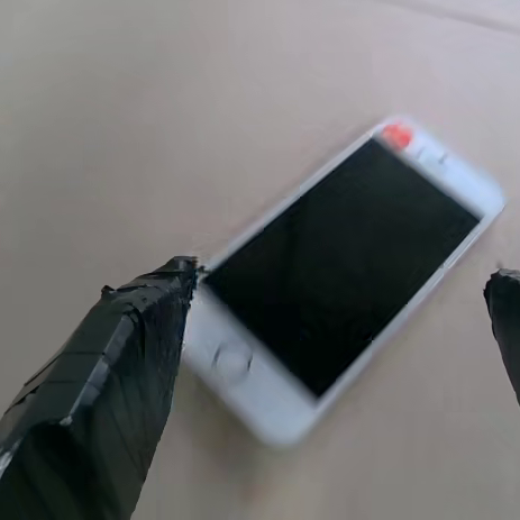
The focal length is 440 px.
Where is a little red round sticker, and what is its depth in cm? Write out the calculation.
Pixel: (395, 133)
Opposite edges: (383, 128), (410, 141)
Size in the image = sqrt((410 - 383)^2 + (141 - 128)^2) = 30 px
True size: about 1.2 cm
Depth = focal length * true size / size in the image = 440 * 1.2 / 30 = 17.6 cm
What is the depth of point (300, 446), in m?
0.117
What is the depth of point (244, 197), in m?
0.157
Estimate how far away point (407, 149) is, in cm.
16.8
